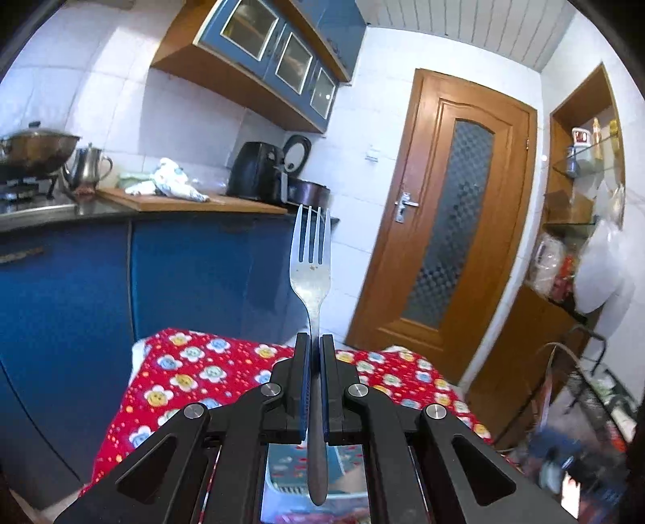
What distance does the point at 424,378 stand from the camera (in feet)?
1.496

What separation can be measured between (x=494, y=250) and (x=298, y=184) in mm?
1190

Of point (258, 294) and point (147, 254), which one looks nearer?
point (147, 254)

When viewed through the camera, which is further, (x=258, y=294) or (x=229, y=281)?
(x=258, y=294)

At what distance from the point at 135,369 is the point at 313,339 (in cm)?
41.7

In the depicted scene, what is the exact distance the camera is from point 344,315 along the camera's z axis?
1615 millimetres

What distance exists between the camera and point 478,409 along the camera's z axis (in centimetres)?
104.4

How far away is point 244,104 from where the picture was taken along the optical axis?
41.28 inches

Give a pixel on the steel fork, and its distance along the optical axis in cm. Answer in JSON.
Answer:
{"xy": [310, 258], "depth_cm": 14.7}

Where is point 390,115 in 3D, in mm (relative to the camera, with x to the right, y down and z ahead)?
(454, -986, 1254)

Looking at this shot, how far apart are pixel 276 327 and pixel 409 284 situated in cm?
79.6

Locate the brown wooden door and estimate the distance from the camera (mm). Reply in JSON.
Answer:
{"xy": [448, 217], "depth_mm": 1247}

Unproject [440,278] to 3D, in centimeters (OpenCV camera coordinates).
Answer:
(71.9, 1.5, 133.3)

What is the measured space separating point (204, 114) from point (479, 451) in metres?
1.312

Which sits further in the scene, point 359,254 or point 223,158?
point 359,254

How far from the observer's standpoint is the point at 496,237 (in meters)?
1.156

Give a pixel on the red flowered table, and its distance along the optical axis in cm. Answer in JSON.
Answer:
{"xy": [193, 362], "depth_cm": 34.6}

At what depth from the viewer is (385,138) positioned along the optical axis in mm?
1303

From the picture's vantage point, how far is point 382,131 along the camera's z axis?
4.259 ft

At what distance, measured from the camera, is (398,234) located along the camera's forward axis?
4.461 feet
